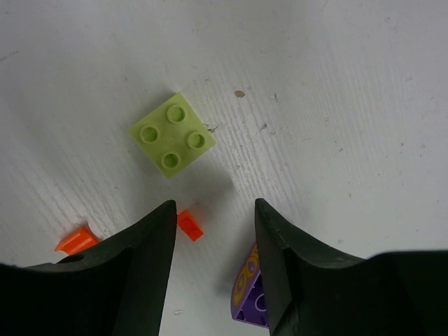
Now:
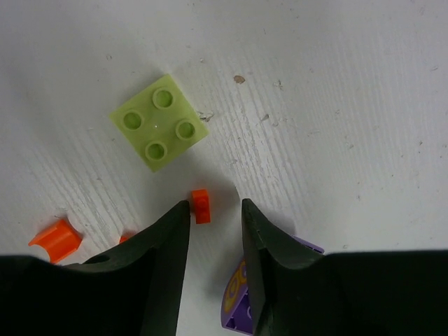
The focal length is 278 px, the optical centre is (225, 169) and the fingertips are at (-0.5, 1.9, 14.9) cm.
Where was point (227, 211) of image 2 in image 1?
[232, 213]
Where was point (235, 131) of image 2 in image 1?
[237, 140]
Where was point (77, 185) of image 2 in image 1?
[96, 194]
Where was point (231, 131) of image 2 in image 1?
[234, 140]
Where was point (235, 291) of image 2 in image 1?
[243, 286]
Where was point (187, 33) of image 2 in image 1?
[193, 55]
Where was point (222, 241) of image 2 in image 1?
[230, 241]
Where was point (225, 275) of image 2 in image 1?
[233, 272]
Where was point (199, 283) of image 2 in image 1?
[209, 281]
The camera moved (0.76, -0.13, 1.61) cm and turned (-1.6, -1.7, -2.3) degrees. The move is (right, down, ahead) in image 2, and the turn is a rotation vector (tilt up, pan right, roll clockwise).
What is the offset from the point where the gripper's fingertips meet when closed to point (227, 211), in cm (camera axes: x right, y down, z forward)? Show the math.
In image 1: (232, 213)
Lens distortion: small
Corrected for the turn = (232, 213) rotated by (1.6, 1.7, 2.3) degrees = (239, 206)
Shift in x = 239 - 227 = 12 px
Pixels from centre = 239 - 225 = 14 px
Depth = (focal length * move right - pixels from centre * move ahead) / shift = (278 * 0.76 - 14 * 1.61) / 12 = (211.28 - 22.54) / 12 = 188.74 / 12 = 15.7 cm
Right of the camera = (x - centre x) * depth / focal length = (227 - 225) * 15.7 / 278 = 0.1 cm
Down from the camera = (y - centre y) * depth / focal length = (211 - 169) * 15.7 / 278 = 2.4 cm
From the fingertips = (right, down, depth) - fingertips = (0.1, 2.4, 15.7) - (-0.5, 1.9, 14.9) = (0.6, 0.5, 0.8) cm
Between the fingers? yes
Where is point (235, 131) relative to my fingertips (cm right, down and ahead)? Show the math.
In image 1: (237, 140)
Lens distortion: small
Corrected for the turn = (237, 140) rotated by (1.6, 1.7, 2.3) degrees = (247, 133)
Shift in x = 247 - 235 = 12 px
Pixels from centre = 247 - 225 = 22 px
Depth = (focal length * move right - pixels from centre * move ahead) / shift = (278 * 0.76 - 22 * 1.61) / 12 = (211.28 - 35.42) / 12 = 175.86 / 12 = 14.7 cm
Right of the camera = (x - centre x) * depth / focal length = (235 - 225) * 14.7 / 278 = 0.5 cm
Down from the camera = (y - centre y) * depth / focal length = (131 - 169) * 14.7 / 278 = -2.0 cm
From the fingertips = (right, down, depth) - fingertips = (0.5, -2.0, 14.7) - (-0.5, 1.9, 14.9) = (1.0, -3.9, -0.2) cm
Between the fingers? no
